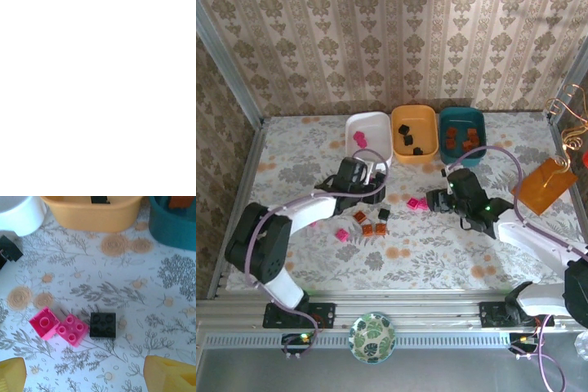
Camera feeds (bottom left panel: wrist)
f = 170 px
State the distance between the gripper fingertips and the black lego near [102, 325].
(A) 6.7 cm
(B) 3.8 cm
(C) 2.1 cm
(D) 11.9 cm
(D) 11.9 cm
